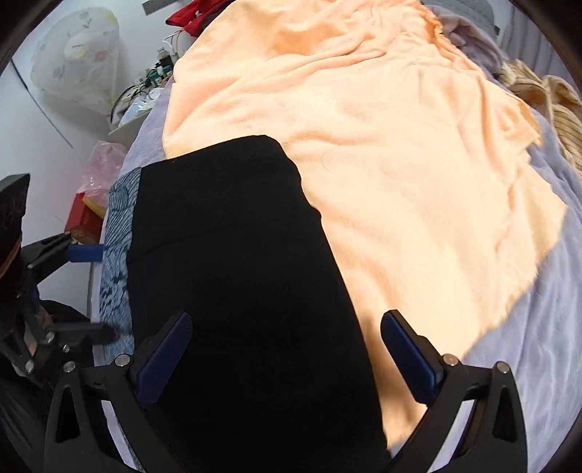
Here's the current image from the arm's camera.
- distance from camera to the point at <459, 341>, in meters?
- 0.117 meters
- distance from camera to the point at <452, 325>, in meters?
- 0.122 meters
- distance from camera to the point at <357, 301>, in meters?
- 0.134 meters
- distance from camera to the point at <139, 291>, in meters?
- 0.128 meters
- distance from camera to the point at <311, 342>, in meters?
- 0.112 meters
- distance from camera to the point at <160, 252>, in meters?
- 0.136 meters
